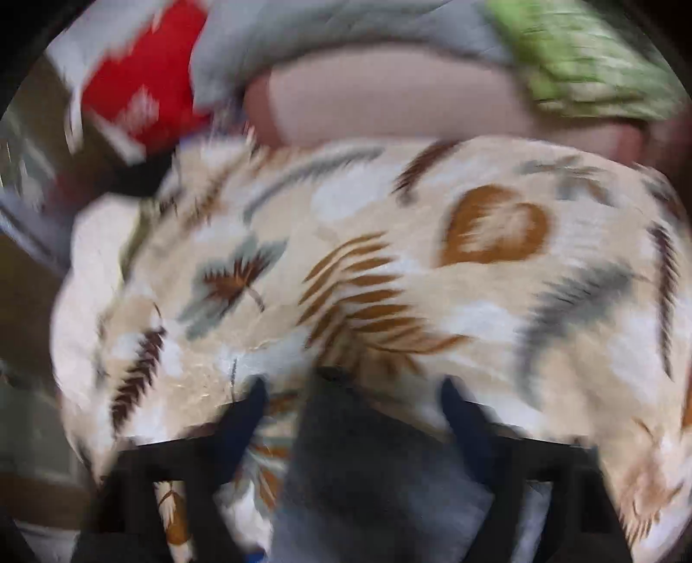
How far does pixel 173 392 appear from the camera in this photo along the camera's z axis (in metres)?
0.248

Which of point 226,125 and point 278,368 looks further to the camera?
point 226,125

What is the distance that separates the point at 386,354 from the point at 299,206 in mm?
223

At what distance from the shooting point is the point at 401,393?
0.198 meters

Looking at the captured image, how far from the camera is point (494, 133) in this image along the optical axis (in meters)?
0.311

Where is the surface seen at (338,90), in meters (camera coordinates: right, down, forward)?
(-0.019, -0.348, 0.328)

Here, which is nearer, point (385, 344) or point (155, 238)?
point (385, 344)

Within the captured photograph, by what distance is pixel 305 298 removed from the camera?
0.260 metres

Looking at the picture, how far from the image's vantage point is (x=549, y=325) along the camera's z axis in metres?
0.184

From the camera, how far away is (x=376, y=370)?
0.212 metres

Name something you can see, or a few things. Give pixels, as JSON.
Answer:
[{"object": "pants", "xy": [368, 467]}, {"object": "red package", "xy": [138, 95]}]

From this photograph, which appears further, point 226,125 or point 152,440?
point 226,125

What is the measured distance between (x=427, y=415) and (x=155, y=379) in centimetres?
31.5

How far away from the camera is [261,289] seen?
0.911 feet

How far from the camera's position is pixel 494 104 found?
0.888 feet

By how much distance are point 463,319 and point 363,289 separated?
9.6cm

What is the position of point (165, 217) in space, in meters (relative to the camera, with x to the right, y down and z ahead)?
(-0.384, -0.182, 0.434)

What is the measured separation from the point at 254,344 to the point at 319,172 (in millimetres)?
261
